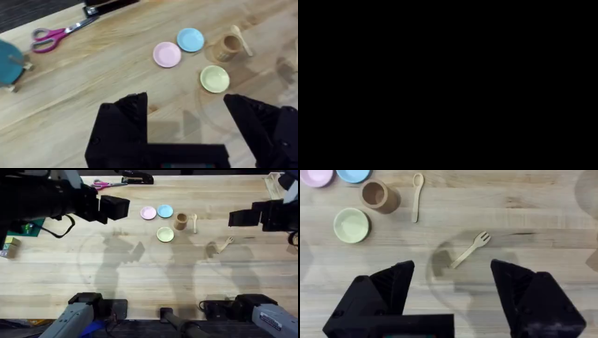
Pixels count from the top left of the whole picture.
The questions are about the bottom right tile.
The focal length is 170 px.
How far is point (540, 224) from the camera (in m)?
0.391
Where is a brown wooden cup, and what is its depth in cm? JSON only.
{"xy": [377, 195], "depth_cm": 36.9}
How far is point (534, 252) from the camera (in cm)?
39.3
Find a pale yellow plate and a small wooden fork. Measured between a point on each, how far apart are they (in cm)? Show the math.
Pale yellow plate: pixel (352, 225), depth ≈ 39.1 cm
Small wooden fork: pixel (470, 250), depth ≈ 39.4 cm
Gap across the image ≈ 27.8 cm
Depth gap = 39.4 − 39.1 = 0.3 cm
Distance = √(gap across the image² + depth gap²) = √(27.8² + 0.3²) = 27.8 cm
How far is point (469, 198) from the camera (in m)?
0.390
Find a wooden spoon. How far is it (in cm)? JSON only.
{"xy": [416, 195], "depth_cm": 38.7}
